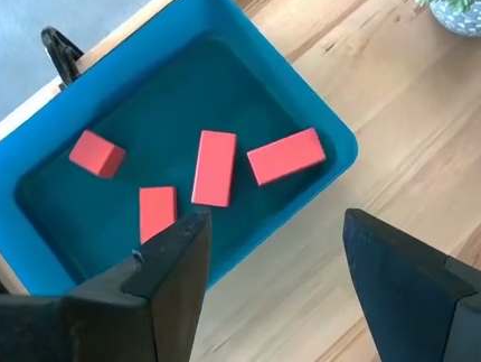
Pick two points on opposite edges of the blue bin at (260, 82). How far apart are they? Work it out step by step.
Physical size ≈ 25.7 cm
Edges: (23, 280), (289, 65)
Size in pixels = √((289 - 23)² + (280 - 65)²) = 342 px
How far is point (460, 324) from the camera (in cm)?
5.7
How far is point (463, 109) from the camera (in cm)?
33.8
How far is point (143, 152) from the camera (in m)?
0.334
